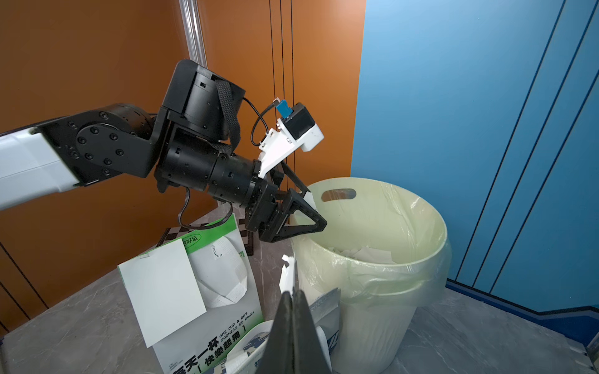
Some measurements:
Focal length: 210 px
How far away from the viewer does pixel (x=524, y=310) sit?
approximately 0.519 m
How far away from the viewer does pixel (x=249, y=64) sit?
approximately 0.711 m
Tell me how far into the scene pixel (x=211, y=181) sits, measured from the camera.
approximately 0.243 m
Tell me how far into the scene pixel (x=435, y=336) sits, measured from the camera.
approximately 0.478 m
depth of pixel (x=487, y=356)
approximately 0.444 m
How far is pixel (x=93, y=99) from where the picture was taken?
approximately 0.590 m
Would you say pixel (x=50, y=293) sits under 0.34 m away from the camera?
no
